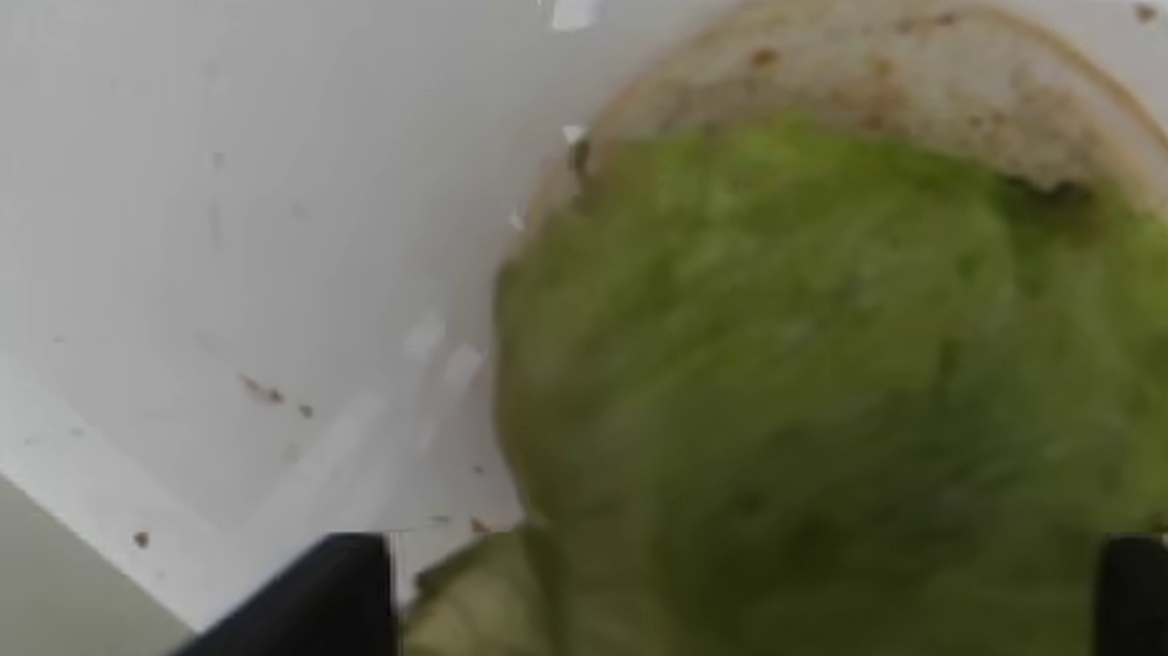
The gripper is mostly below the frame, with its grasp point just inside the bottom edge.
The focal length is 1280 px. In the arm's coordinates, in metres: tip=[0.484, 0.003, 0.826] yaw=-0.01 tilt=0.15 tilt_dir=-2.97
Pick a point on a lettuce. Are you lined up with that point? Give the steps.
Lettuce: pixel (823, 533)
Going straight down, the gripper lands at: (756, 595)
Gap right in the picture ≈ 0.006 m
Gap up in the picture ≈ 0.007 m
Picture right, in the arm's axes = (cos(yaw), sin(yaw)) = (cos(-0.01), sin(-0.01)) = (1.000, -0.010)
Picture up, in the arm's axes = (-sin(yaw), cos(yaw)) = (0.010, 1.000)
Move = gap right · picture right + gap up · picture up = 0.006 · (1.000, -0.010) + 0.007 · (0.010, 1.000) = (0.006, 0.007) m
Target = tip + move = (0.484, 0.003) + (0.006, 0.007) = (0.490, 0.010) m
Distance to move = √(0.006² + 0.007²) = 0.009 m
Lined up (within 0.02 m)? 0.009 < 0.02, so yes
